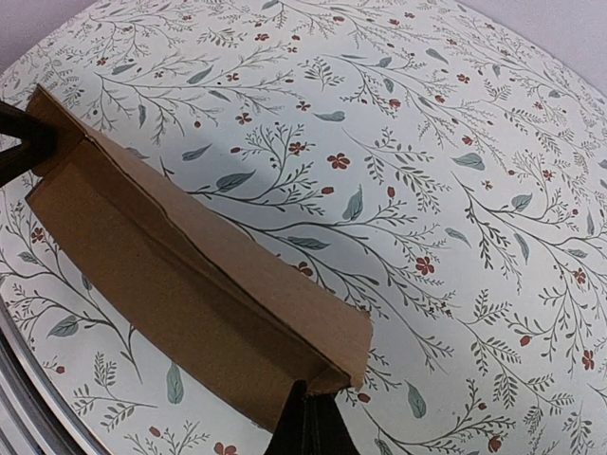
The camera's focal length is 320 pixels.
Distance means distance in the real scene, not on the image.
The distance separating pixel (497, 33) and pixel (359, 192) is roughly 39.3 cm.
The estimated distance from pixel (439, 132) to pixel (290, 206) is 15.7 cm.
Of pixel (497, 33) and pixel (359, 192), the one sitting further away is pixel (497, 33).
